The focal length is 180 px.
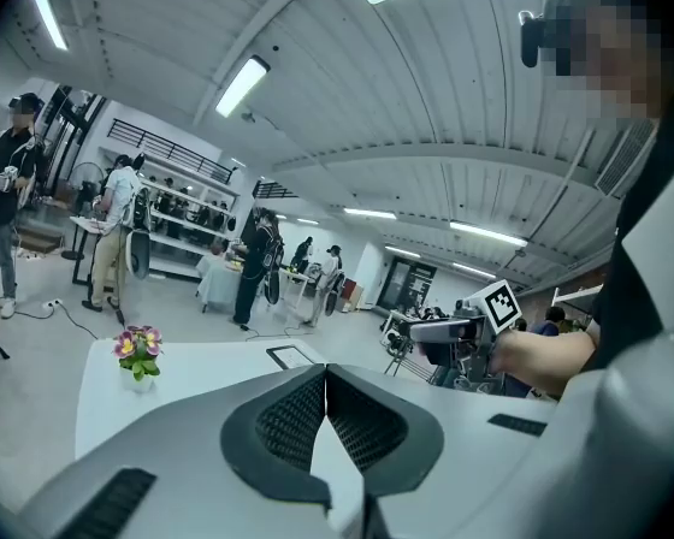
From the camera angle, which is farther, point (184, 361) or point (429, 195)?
point (429, 195)

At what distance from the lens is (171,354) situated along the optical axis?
1.221 feet

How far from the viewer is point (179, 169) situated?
7.254ft

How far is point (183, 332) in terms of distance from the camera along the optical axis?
1.48 m

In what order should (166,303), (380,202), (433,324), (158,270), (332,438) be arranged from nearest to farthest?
(433,324), (332,438), (166,303), (158,270), (380,202)

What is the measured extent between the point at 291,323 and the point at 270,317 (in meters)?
0.40

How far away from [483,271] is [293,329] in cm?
495.4

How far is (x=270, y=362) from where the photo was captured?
57.5cm

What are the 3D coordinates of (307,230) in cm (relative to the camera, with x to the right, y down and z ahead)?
(-91.4, -123.2, 556.2)

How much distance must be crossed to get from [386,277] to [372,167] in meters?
3.63

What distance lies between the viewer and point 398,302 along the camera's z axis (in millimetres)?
5319

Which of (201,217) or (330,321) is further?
(330,321)

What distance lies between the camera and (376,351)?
322.2cm

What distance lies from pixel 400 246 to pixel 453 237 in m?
1.68

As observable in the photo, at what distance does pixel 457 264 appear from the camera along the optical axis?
15.099ft

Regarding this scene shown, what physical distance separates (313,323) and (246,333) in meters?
1.48

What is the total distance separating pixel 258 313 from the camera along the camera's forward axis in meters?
2.83

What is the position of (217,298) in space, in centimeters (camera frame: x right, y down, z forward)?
(-158.9, 39.2, 211.0)

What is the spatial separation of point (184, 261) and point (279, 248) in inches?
97.00

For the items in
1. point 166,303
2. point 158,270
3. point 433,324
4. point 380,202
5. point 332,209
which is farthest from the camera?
point 332,209

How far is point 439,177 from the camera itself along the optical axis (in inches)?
90.54

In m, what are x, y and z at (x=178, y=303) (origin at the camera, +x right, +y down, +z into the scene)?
(-2.133, 0.461, 1.927)

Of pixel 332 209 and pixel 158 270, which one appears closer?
pixel 158 270
